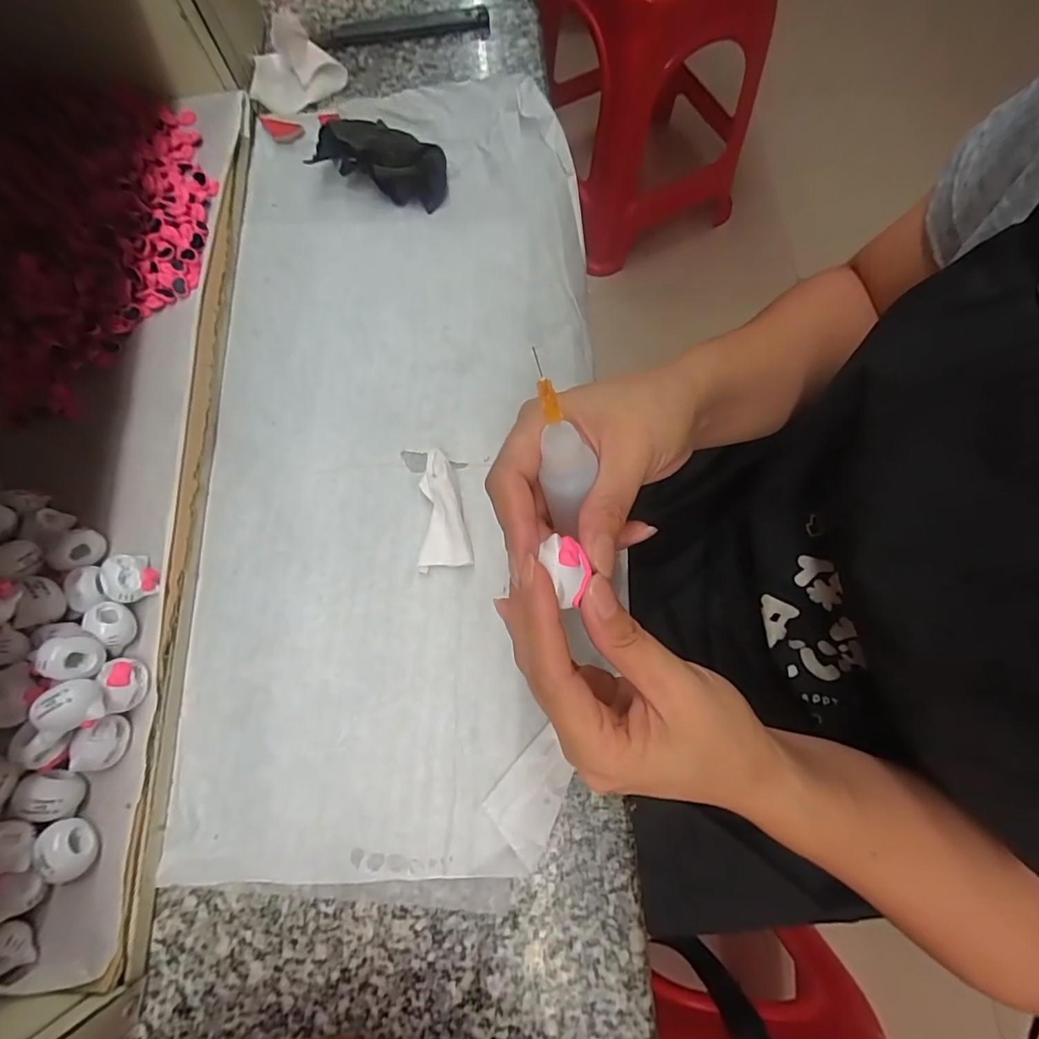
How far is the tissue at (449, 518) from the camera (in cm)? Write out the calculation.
Edges: (439, 449), (439, 567)
Real span ≈ 6.6 cm
Span in pixels = 567 - 449 = 118 px
Focal length ≈ 520 px
Distance from the camera = focal length × real span / span in pixels = 520 × 6.6 / 118 = 29.1 cm
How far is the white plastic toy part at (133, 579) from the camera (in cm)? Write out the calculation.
Edges: (98, 579), (160, 579)
Real span ≈ 3.3 cm
Span in pixels = 160 - 98 = 62 px
Distance from the camera = focal length × real span / span in pixels = 520 × 3.3 / 62 = 27.7 cm
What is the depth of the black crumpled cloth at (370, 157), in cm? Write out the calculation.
Edges: (318, 132), (447, 188)
Real span ≈ 9.7 cm
Span in pixels = √((447 - 318)² + (188 - 132)²) = 141 px
Distance from the camera = focal length × real span / span in pixels = 520 × 9.7 / 141 = 35.8 cm
